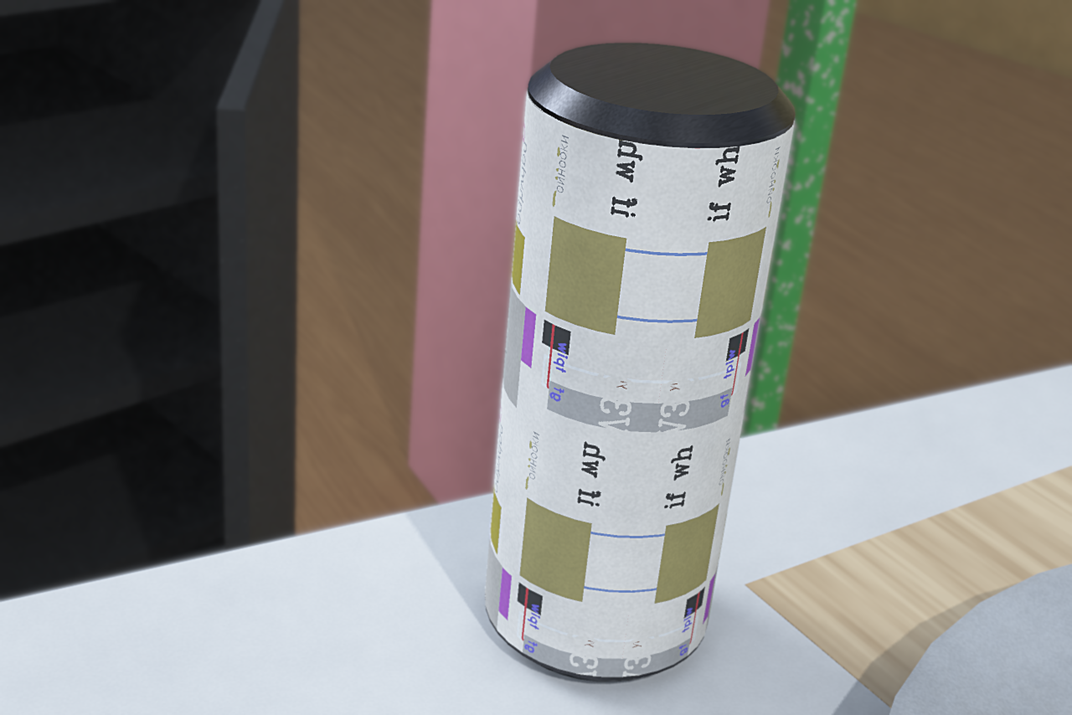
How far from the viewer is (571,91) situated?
278mm

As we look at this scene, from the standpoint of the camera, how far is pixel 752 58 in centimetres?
152.8

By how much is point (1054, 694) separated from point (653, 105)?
0.16m

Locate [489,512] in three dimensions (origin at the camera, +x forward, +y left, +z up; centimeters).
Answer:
(39.0, 1.2, -4.1)

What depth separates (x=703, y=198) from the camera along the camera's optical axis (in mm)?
275

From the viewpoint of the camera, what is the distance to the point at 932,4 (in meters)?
3.89

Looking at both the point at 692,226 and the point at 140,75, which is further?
the point at 140,75

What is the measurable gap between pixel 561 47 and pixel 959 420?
1.01 meters

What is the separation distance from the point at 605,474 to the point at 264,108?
22.58 inches

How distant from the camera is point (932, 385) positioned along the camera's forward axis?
7.123ft

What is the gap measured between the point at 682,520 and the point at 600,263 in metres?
0.06

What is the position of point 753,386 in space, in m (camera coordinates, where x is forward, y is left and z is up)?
(1.786, -0.262, -0.035)

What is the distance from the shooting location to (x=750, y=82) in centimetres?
29.2

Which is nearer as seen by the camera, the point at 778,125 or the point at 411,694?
the point at 778,125

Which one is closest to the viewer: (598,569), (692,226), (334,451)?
(692,226)

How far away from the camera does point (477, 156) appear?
1541 mm

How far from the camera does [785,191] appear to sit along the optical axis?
5.477ft

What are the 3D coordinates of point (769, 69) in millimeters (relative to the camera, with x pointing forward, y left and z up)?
(3513, -553, 682)

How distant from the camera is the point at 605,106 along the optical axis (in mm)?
273

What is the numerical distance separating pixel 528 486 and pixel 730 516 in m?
0.10

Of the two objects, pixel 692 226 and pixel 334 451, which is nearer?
pixel 692 226

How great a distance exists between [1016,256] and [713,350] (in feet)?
8.14

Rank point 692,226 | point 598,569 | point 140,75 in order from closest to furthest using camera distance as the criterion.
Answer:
1. point 692,226
2. point 598,569
3. point 140,75
